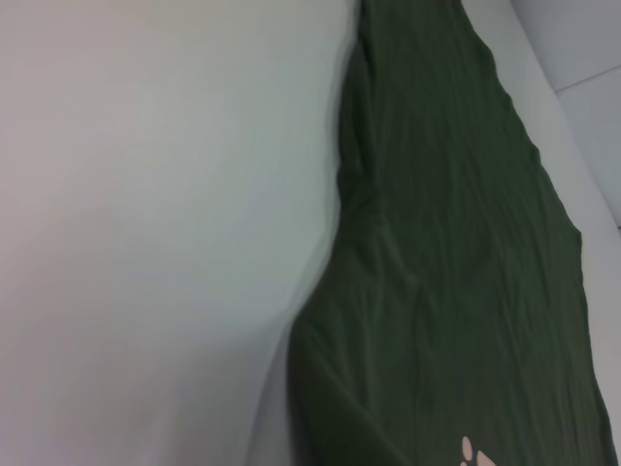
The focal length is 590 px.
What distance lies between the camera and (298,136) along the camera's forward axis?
0.966 ft

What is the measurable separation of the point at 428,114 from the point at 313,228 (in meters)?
0.214

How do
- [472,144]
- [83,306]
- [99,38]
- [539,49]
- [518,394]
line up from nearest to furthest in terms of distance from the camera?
[83,306], [99,38], [518,394], [472,144], [539,49]

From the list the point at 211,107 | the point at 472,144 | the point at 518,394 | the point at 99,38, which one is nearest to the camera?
the point at 99,38

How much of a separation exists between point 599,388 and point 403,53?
18.02 inches

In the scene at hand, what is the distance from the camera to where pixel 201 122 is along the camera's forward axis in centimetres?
23.5

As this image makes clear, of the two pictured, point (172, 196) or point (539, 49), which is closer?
point (172, 196)

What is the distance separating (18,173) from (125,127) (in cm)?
4.6

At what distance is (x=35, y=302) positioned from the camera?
15.7 cm

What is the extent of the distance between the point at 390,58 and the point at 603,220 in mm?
834

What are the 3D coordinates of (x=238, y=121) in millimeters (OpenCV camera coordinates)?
(-29, -50, 256)

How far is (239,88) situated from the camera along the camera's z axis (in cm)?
26.4

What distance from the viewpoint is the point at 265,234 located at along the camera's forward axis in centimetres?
24.9

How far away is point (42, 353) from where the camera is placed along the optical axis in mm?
155

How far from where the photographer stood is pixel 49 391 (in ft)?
0.503

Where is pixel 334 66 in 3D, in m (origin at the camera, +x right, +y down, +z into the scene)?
(0.018, -0.101, 0.352)

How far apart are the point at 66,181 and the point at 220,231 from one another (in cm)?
6.5

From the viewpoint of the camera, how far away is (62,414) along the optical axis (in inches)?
6.09

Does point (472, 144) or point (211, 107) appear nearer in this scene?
point (211, 107)

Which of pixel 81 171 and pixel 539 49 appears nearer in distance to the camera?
pixel 81 171

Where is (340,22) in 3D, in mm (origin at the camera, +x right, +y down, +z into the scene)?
(23, -136, 377)

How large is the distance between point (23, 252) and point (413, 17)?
41.4cm

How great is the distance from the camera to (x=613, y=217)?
1.219 m
